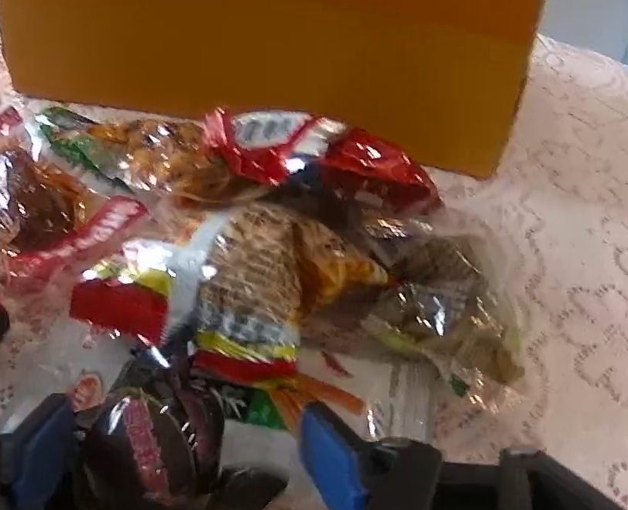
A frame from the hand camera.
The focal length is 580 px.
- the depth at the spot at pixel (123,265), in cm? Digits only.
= 18.0
